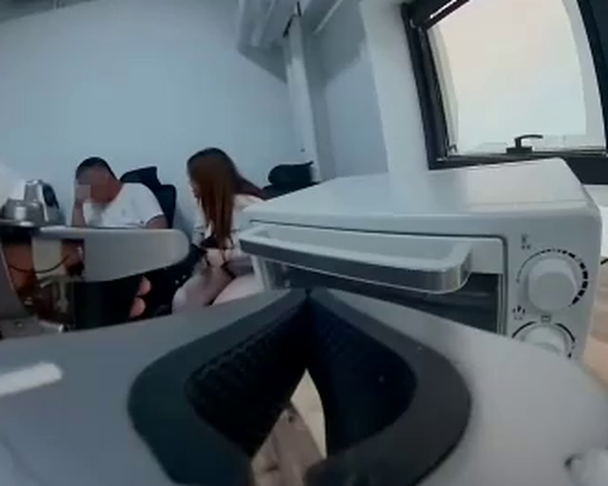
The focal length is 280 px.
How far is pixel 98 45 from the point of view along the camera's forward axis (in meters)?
1.516

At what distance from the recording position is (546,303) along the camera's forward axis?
17.5 centimetres

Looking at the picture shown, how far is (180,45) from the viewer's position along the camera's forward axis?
1698mm

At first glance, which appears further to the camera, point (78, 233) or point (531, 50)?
point (531, 50)

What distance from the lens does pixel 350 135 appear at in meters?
1.566

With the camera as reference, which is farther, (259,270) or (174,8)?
(174,8)

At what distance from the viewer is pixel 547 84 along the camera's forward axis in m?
0.669

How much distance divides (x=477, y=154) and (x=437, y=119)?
10.64 inches

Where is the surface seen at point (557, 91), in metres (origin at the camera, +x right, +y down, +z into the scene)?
(0.892, -0.450, 0.653)

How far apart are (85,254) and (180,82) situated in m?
2.193

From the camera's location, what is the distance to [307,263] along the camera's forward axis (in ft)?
1.057

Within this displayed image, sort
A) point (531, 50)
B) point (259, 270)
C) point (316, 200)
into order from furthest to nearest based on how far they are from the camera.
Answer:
point (531, 50), point (259, 270), point (316, 200)

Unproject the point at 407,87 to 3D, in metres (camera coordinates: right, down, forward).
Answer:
(0.528, -0.747, 1.176)

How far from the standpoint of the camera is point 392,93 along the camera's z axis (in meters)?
1.163

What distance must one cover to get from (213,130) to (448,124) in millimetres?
1650

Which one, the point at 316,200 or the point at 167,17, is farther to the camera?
the point at 167,17

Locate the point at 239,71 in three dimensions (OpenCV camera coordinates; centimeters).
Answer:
(-53.9, -133.7, 188.5)

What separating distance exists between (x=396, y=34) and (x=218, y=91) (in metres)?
1.422

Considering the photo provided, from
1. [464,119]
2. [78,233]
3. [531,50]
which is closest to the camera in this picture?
[78,233]

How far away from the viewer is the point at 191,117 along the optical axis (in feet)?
6.165

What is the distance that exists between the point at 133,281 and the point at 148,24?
2.449 meters

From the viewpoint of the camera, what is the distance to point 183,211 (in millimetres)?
2032

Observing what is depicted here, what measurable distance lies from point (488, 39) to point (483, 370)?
1304 mm
